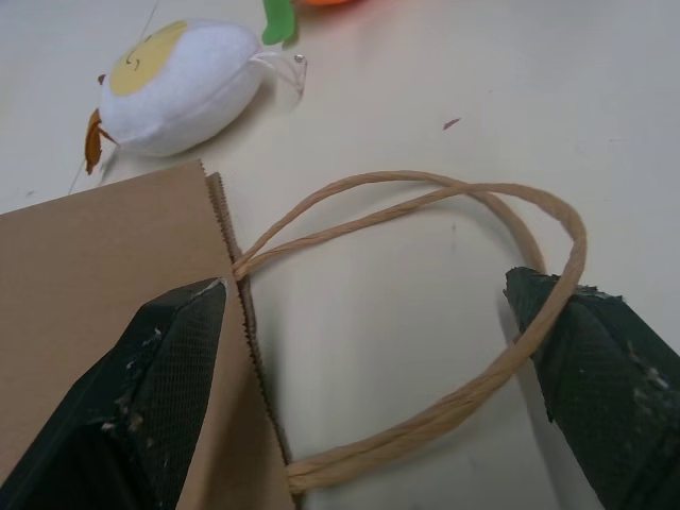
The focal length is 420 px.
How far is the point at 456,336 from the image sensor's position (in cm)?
11.4

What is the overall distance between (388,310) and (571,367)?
0.191 ft

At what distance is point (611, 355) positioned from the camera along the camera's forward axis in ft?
0.213

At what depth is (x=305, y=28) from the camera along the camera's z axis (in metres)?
0.237

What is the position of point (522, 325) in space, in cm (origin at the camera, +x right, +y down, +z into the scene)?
(3.8, 1.4, 8.7)

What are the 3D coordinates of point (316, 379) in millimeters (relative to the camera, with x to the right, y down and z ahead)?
(-7, 35, 119)

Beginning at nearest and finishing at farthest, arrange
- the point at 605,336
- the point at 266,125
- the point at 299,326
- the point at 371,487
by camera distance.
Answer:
the point at 605,336, the point at 371,487, the point at 299,326, the point at 266,125

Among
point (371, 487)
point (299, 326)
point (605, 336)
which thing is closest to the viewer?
point (605, 336)

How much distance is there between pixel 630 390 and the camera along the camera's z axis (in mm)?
62

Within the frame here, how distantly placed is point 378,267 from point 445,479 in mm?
64

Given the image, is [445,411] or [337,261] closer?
[445,411]

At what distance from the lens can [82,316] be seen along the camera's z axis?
0.139 meters

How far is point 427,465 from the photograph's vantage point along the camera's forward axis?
0.095m

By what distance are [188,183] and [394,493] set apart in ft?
0.438

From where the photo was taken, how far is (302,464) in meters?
0.098

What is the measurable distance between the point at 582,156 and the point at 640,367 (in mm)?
92

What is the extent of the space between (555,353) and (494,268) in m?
0.045

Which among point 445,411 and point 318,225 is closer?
point 445,411

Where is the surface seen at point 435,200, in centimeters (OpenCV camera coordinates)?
(3.1, -1.9, 13.7)

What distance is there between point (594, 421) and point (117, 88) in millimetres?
217

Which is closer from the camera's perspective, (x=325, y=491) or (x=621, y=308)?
(x=621, y=308)

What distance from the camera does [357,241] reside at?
14.2cm

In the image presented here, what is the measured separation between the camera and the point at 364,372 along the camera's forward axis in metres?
0.116
